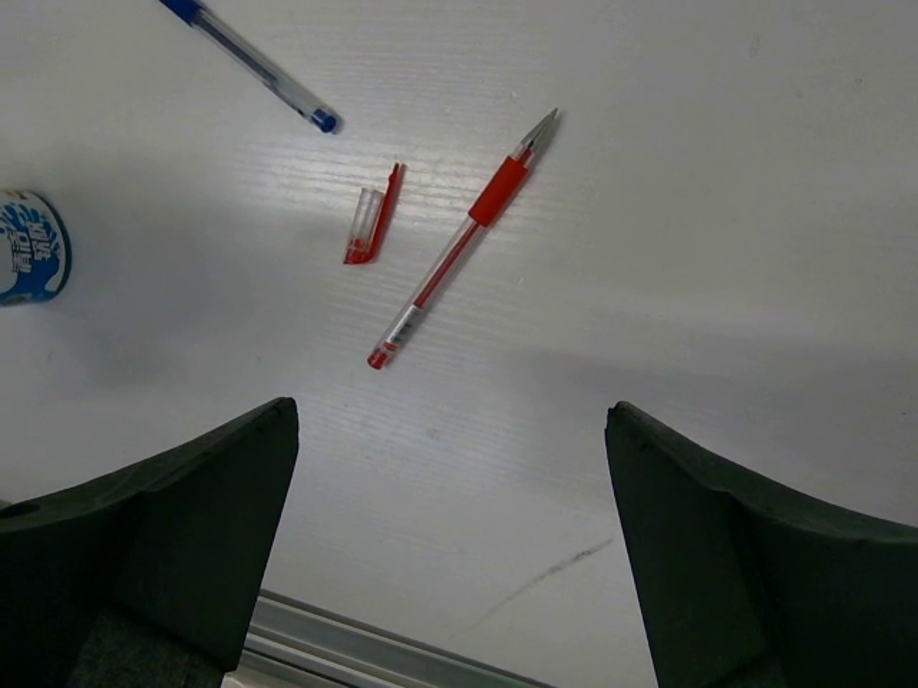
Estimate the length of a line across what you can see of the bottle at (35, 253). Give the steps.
Real span ≈ 5.9 cm
Endpoints: (35, 194), (35, 301)
Apparent span = 301 - 194 = 107 px
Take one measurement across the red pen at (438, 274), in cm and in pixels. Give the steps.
Real span ≈ 13.6 cm
Endpoints: (371, 366), (557, 113)
Apparent span = √((557 - 371)² + (366 - 113)²) = 314 px
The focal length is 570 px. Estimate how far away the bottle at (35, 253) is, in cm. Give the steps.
Depth = focal length · real span / apparent span = 570 · 5.9 / 107 = 31.4 cm
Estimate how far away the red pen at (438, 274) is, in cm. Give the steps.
Depth = focal length · real span / apparent span = 570 · 13.6 / 314 = 24.7 cm
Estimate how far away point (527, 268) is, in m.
0.240
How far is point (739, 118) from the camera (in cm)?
20.7
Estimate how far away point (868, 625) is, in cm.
5.5
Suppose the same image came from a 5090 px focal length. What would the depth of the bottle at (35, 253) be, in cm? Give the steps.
Depth = focal length · real span / apparent span = 5090 · 5.9 / 107 = 280.7 cm
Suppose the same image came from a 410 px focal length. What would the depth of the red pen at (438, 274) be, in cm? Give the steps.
Depth = focal length · real span / apparent span = 410 · 13.6 / 314 = 17.8 cm
